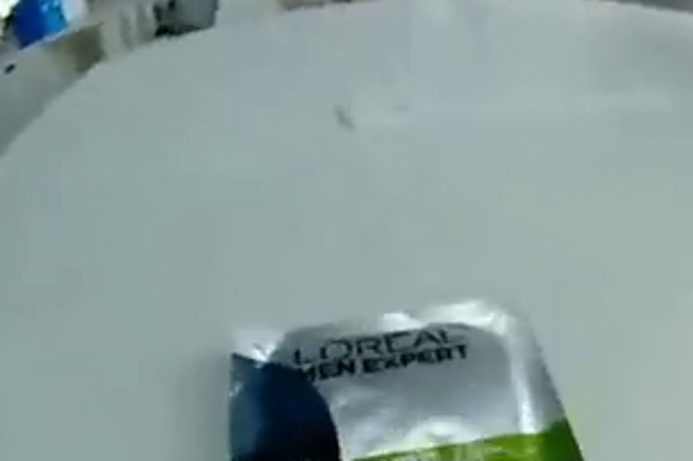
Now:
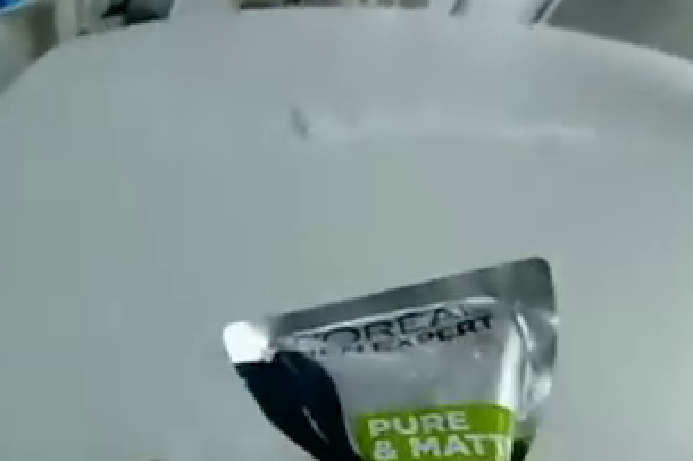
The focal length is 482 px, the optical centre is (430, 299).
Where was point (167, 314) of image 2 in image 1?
[186, 350]
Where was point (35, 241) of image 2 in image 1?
[55, 274]
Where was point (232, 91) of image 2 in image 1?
[269, 94]
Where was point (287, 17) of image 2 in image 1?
[329, 14]
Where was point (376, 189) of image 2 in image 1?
[429, 185]
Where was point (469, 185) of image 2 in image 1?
[538, 172]
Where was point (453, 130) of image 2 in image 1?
[514, 113]
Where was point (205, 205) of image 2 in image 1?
[235, 219]
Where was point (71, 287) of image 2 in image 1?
[87, 322]
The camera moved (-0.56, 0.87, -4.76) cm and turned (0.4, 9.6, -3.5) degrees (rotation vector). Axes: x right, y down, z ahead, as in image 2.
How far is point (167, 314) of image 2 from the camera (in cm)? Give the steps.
In image 1: (186, 350)
Lens distortion: too large to triangulate
Depth ≈ 21.9 cm
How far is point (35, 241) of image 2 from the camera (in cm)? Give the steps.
In image 1: (55, 274)
Lens distortion: too large to triangulate
Depth ≈ 24.0 cm
